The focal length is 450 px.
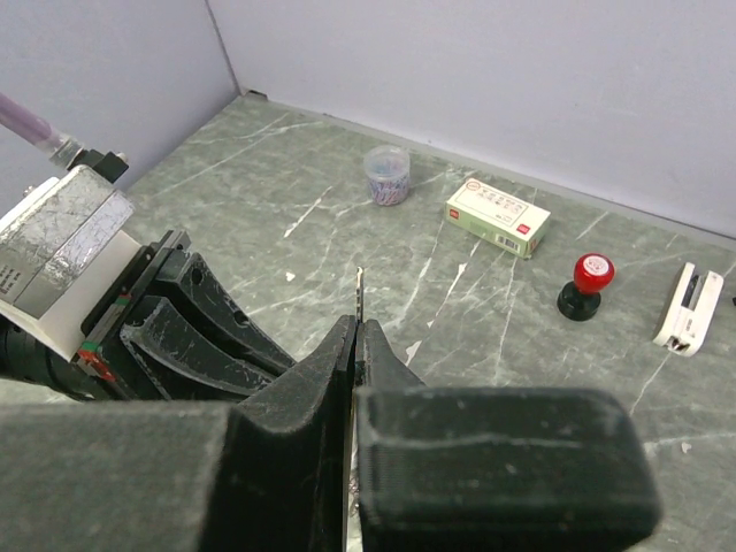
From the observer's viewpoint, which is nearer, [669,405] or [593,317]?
[669,405]

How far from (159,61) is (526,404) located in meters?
0.798

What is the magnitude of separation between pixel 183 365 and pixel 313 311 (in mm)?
329

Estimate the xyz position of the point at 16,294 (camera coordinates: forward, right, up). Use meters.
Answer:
(0.149, -0.120, -0.007)

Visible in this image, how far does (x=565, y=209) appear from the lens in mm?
574

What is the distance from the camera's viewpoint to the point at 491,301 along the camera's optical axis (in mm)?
506

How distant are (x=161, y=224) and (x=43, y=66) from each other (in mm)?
230

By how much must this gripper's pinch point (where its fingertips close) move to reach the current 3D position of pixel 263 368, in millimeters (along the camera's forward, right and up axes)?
(80, -54, -32)

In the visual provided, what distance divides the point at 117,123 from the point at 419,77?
441 millimetres

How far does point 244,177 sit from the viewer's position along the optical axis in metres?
0.667

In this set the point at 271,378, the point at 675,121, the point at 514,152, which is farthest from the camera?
the point at 514,152

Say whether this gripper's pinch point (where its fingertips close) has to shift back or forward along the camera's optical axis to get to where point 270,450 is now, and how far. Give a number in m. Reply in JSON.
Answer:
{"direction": "back", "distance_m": 0.105}

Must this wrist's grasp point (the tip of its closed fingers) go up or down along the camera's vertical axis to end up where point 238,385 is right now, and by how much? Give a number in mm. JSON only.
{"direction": "down", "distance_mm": 36}

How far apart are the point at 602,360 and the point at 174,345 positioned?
41.5 centimetres

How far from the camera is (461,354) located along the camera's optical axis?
1.551 feet

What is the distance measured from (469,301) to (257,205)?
323 millimetres

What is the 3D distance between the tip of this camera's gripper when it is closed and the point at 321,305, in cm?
38.1

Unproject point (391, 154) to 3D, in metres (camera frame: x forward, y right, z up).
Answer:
(0.583, 0.019, 0.152)

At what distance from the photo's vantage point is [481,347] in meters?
0.475

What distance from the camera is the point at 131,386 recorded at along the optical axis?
18.9 cm

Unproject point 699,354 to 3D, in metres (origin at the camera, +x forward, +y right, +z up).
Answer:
(0.448, 0.324, -0.082)

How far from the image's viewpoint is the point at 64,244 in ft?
0.486

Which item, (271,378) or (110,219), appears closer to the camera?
(110,219)

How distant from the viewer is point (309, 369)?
9.9 centimetres

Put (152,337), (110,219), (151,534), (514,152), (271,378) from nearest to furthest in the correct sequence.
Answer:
(151,534) < (110,219) < (152,337) < (271,378) < (514,152)

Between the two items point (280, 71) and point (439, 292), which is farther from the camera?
point (280, 71)

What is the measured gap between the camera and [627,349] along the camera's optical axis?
45.9 cm
